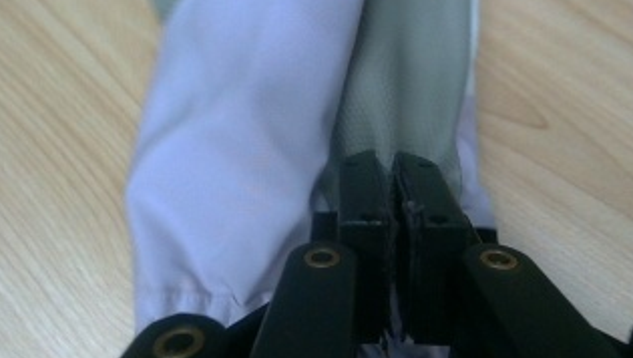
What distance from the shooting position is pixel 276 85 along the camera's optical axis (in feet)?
0.292

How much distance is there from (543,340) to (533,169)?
0.097m

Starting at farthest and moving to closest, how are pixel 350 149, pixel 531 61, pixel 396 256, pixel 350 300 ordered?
pixel 531 61, pixel 350 149, pixel 396 256, pixel 350 300

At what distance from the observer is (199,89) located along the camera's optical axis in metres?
0.094

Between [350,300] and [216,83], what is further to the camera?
[216,83]

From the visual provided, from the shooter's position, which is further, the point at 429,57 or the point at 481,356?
the point at 429,57

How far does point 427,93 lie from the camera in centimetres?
13.3

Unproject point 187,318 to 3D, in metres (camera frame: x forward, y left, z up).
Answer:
(0.063, 0.018, -0.020)

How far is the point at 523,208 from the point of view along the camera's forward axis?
13.4 cm

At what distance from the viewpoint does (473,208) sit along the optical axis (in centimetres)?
12.7

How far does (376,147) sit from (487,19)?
0.251 feet

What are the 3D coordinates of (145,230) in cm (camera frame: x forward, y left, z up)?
(9.6, 3.7, -1.1)

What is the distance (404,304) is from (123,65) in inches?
5.01

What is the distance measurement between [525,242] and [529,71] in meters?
0.061

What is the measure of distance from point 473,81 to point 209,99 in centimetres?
9.0

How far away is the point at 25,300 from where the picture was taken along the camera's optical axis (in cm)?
13.1

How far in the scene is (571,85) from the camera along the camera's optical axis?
0.146 metres

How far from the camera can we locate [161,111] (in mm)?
98

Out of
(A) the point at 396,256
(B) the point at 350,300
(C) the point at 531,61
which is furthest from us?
(C) the point at 531,61

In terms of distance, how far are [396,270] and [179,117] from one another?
55 mm

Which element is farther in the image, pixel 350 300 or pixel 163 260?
pixel 163 260

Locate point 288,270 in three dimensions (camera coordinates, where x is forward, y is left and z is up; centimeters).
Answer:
(7.0, 0.4, -1.4)

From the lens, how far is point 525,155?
0.139m
